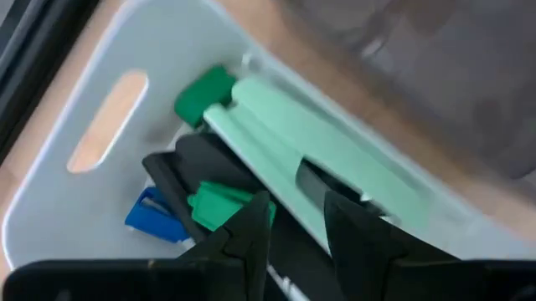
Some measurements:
In this gripper-camera shot, is the dark green stapler at pixel <209, 201> positioned more than 6cm from the fingertips, measured point to point? Yes or no?
Answer:
No.
in this photo, which way does the dark green stapler at pixel <209, 201> have to slide to end up at the mint-green stapler at pixel <318, 159>: right or left?
Answer:
right
Up or down: which image direction moves the gripper away from the mint-green stapler at pixel <318, 159>?
Answer:
down
